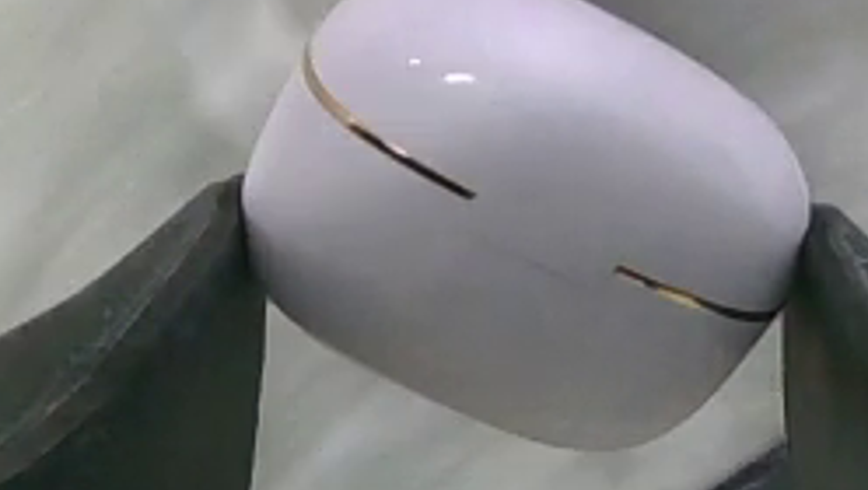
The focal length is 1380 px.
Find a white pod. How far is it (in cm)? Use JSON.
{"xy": [512, 204], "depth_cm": 12.6}
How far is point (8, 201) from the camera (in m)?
0.23
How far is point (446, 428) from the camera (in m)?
0.25
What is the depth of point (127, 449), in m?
0.09
